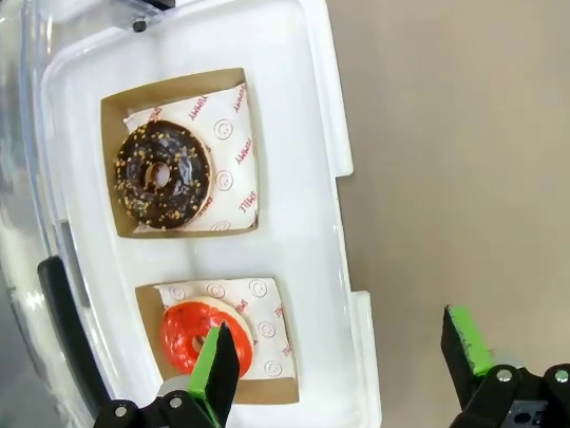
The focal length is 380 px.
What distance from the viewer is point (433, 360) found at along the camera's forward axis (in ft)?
1.099

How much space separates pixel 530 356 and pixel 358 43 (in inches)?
13.63

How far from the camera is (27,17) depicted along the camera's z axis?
165 millimetres

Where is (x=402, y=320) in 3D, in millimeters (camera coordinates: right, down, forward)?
(108, 99, 333)

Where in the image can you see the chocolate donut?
[164,175]

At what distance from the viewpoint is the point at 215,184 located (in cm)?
33.3

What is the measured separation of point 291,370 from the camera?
0.353m

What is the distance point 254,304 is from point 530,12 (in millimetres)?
372

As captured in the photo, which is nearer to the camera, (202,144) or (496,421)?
(496,421)

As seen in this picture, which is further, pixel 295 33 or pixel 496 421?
pixel 295 33

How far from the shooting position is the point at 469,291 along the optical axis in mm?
317

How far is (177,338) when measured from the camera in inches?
13.31

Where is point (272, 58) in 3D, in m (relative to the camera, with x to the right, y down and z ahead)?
(-0.011, -0.130, 0.303)

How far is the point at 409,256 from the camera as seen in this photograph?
1.054ft

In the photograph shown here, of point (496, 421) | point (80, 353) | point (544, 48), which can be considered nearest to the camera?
point (496, 421)

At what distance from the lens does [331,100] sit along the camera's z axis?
28.2cm

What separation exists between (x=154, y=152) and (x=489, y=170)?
28.7 centimetres

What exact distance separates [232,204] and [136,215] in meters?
0.088

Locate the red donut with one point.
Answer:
[201, 335]
